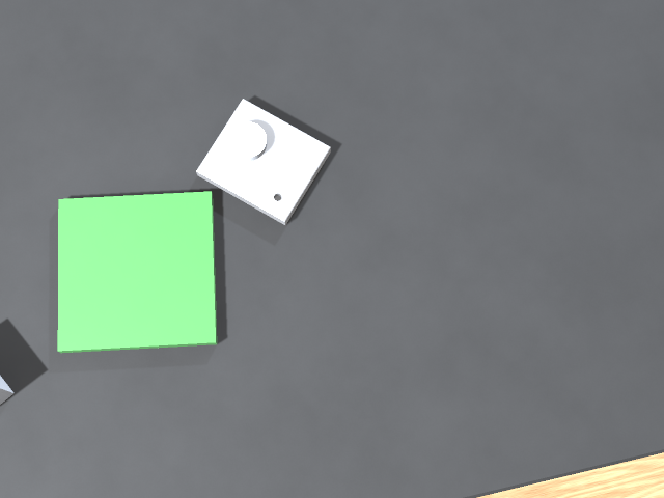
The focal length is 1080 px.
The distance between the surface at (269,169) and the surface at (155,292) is 110 mm.
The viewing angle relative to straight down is 13°.
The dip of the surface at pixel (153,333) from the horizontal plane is 0°.
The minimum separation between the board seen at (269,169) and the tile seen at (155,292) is 6 mm.
